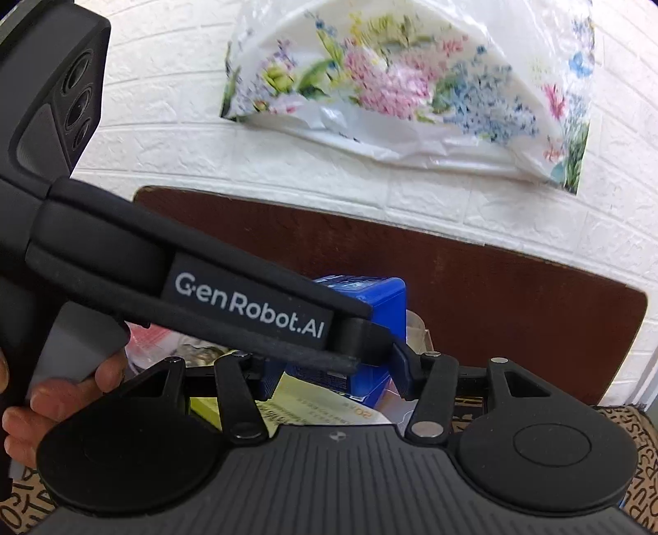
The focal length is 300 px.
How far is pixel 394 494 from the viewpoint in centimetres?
4.0

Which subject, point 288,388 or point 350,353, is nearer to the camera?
point 350,353

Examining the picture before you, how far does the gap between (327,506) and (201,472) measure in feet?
0.074

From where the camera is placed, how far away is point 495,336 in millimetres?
372

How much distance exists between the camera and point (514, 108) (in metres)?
0.258

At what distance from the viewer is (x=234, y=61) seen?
27.9 centimetres

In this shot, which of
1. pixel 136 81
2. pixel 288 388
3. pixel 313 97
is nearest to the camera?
pixel 288 388

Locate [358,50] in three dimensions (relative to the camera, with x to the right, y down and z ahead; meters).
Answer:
(0.023, -0.228, 0.267)

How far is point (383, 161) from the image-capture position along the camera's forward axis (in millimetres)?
332

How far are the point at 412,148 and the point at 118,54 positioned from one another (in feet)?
1.644

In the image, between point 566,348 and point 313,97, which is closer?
point 313,97

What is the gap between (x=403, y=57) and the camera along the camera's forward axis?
10.40 inches

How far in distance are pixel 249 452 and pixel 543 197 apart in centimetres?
43.5

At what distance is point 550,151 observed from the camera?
0.875 feet

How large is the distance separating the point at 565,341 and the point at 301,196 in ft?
1.437

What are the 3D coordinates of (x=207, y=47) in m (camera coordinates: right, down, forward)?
(-0.179, -0.303, 0.320)

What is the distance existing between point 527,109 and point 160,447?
14.68 inches

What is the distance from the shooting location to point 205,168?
375mm

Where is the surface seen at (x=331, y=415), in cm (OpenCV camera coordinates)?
(-0.3, 9.0, 17.1)

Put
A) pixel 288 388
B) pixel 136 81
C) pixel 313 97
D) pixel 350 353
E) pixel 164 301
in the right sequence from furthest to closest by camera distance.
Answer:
pixel 136 81
pixel 313 97
pixel 288 388
pixel 350 353
pixel 164 301

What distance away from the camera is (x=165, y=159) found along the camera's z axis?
375mm

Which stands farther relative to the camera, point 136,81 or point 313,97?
point 136,81

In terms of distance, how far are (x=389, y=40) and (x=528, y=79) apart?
15.1 cm
